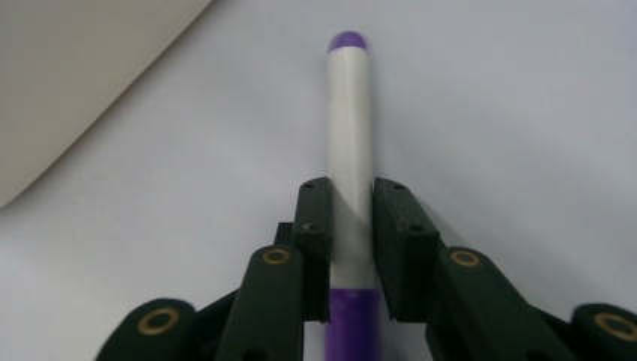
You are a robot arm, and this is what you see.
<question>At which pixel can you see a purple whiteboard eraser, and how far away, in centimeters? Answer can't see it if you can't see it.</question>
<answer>can't see it</answer>
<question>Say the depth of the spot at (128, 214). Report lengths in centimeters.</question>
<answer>About 12.1 centimeters.</answer>
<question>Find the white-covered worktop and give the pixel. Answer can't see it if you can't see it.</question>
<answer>(526, 113)</answer>
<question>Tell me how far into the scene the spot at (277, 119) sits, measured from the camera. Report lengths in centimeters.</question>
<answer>That's 12.5 centimeters.</answer>
